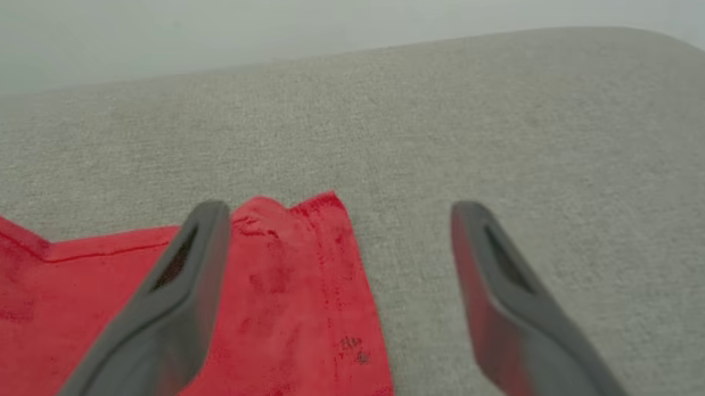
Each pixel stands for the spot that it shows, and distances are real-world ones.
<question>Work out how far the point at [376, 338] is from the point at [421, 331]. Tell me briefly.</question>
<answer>Estimated: 1.8 centimetres.</answer>
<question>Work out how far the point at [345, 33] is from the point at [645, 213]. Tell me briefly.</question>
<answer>Estimated: 40.0 centimetres.</answer>
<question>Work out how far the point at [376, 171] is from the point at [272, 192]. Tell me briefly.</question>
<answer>Estimated: 5.1 centimetres.</answer>
